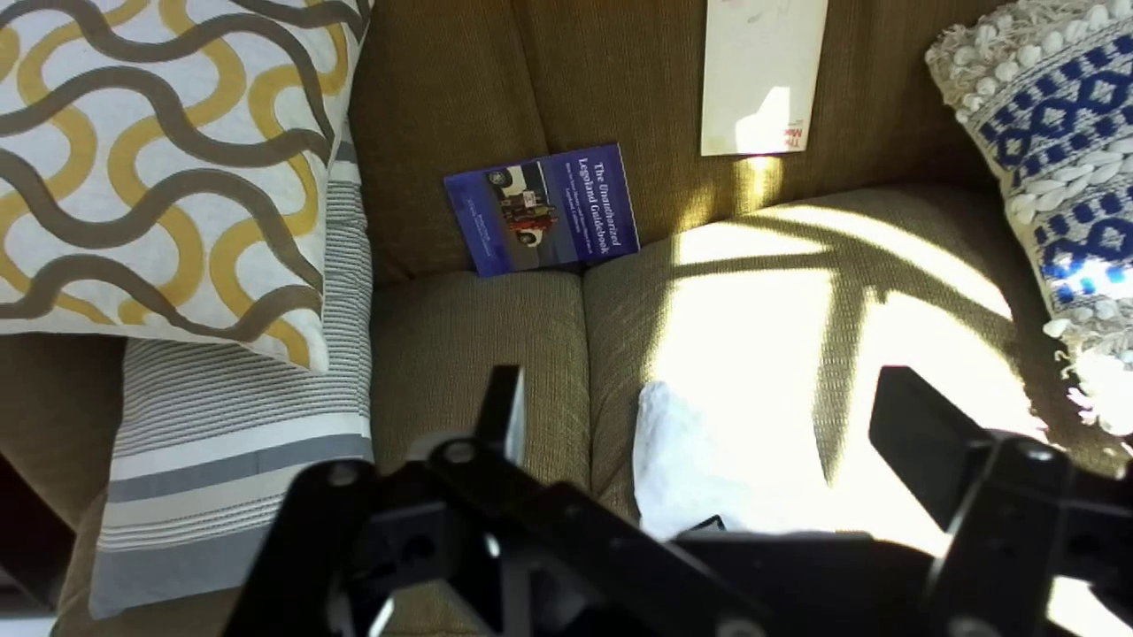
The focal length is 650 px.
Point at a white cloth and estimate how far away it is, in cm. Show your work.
Position in the image: (726, 465)
Edge pixels: (632, 462), (817, 452)
Size in pixels = sqrt((817 - 632)^2 + (462 - 452)^2) = 185 px
True size: about 17.9 cm
Depth = focal length * true size / size in pixels = 650 * 17.9 / 185 = 62.9 cm
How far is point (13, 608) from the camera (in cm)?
138.9
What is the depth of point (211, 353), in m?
0.692
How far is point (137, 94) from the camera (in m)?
0.549
